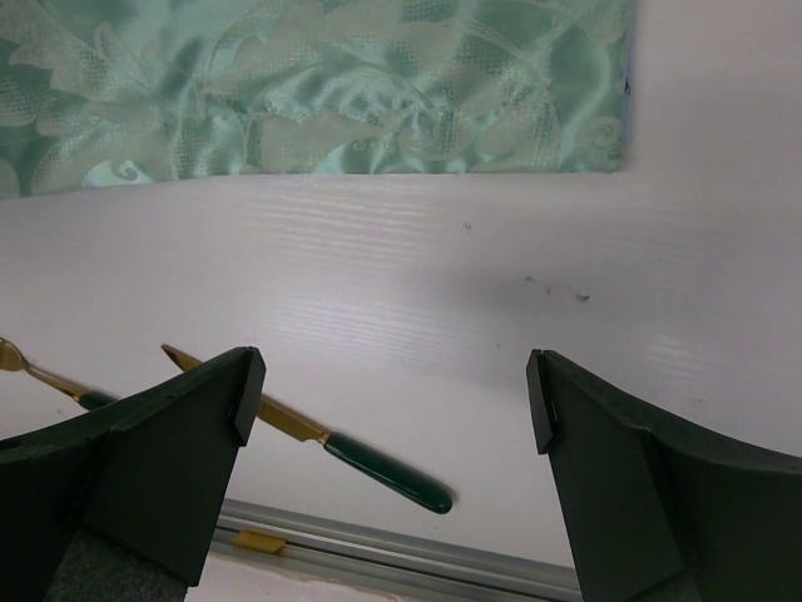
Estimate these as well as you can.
<question>my fingertips and the cloth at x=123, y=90: how far apart in centimetres? Round it.</question>
<answer>21</answer>
<question>How long is a straight line from the fingertips to the dark green handle at x=380, y=467 in centimetres? Round it.</question>
<answer>16</answer>
